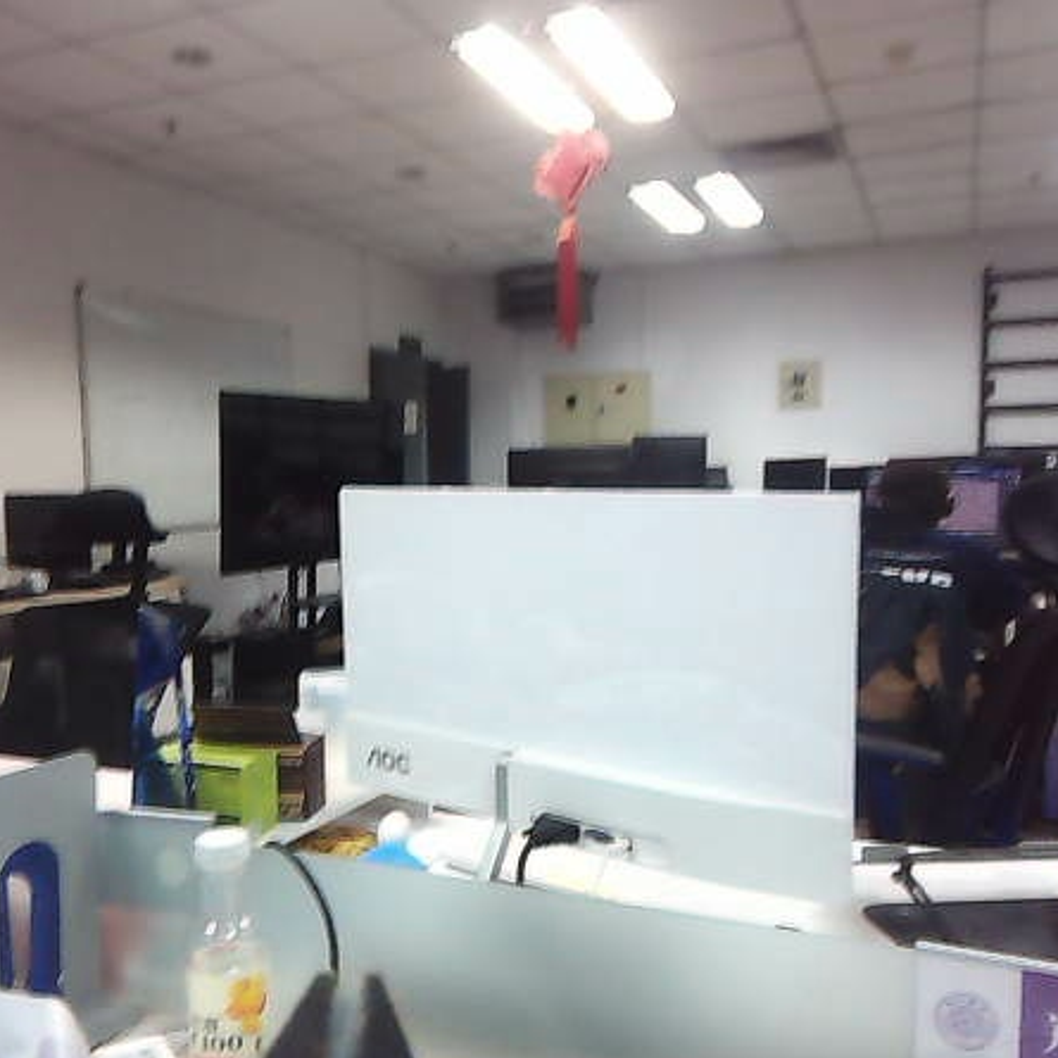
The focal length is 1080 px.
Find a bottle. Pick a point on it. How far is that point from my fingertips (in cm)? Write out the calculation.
Where the fingertips would meet: at (345, 988), depth ≈ 9.6 cm
Bottle: at (229, 964), depth ≈ 81.3 cm
Forward = object depth - fingertip depth = 81.3 - 9.6 = 71.7 cm
Right of the fingertips ≈ -15.4 cm
Down from the fingertips ≈ 26.1 cm
Straight-line distance = √(forward² + right² + down²) = √(71.7² + (-15.4)² + 26.1²) = 77.8 cm
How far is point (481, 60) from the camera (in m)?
4.203
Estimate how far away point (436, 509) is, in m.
1.051
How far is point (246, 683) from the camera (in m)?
4.587
